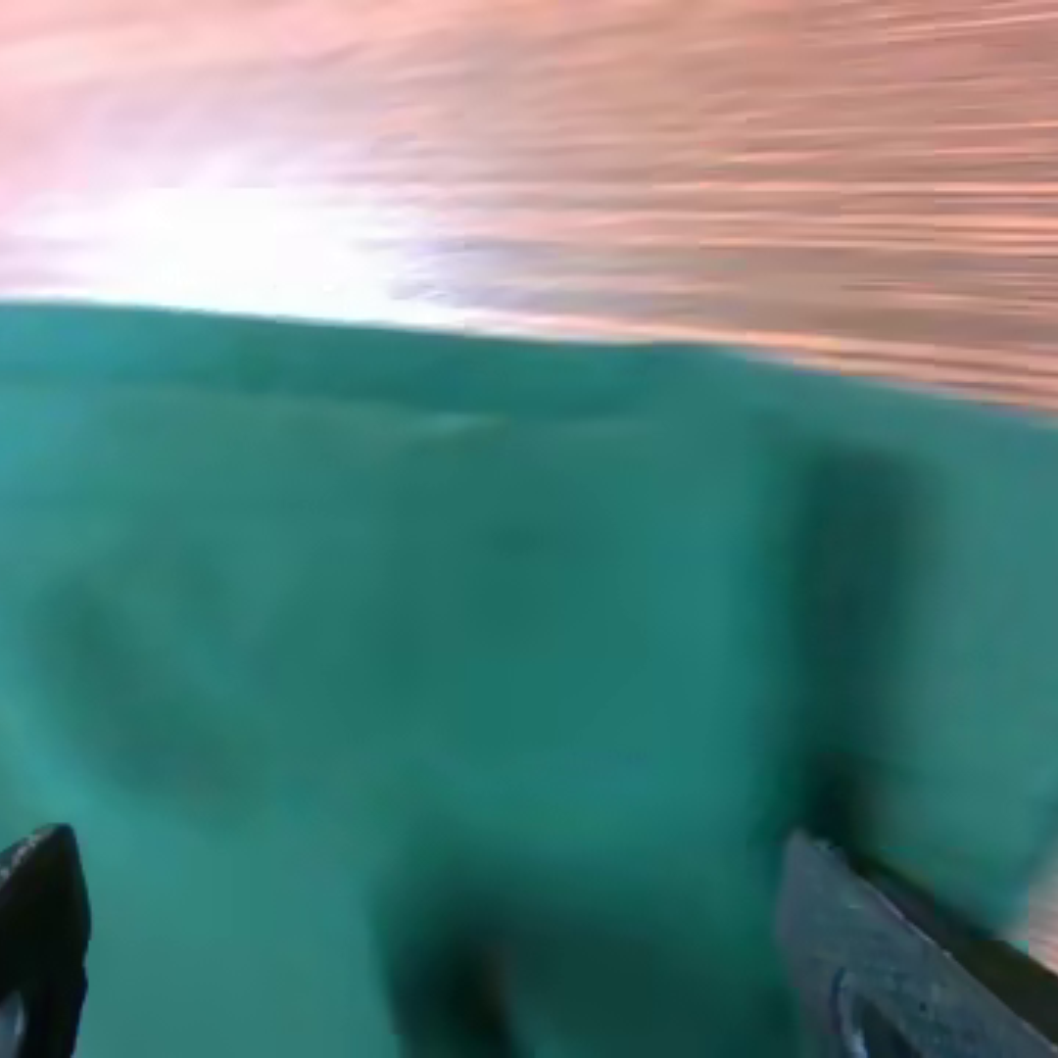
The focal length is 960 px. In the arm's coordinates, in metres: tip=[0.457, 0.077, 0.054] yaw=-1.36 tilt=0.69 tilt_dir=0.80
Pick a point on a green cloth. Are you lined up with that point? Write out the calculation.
Green cloth: at (436, 621)
Spot straight below the gripper: (626, 789)
Error right in the picture: about -0.035 m
Error up in the picture: about 0.027 m
Picture right, in the arm's axes = (cos(yaw), sin(yaw)) = (cos(-1.36), sin(-1.36)) = (0.209, -0.978)
Picture up, in the arm's axes = (-sin(yaw), cos(yaw)) = (0.978, 0.209)
Move = error right * picture right + error up * picture up = -0.035 * (0.209, -0.978) + 0.027 * (0.978, 0.209) = (0.019, 0.040) m
Target = tip + move = (0.457, 0.077) + (0.019, 0.040) = (0.476, 0.117) m
Length of the move = sqrt(0.019^2 + 0.040^2) = 0.044 m
Lined up (within 0.02 m)? 0.044 >= 0.02, so no
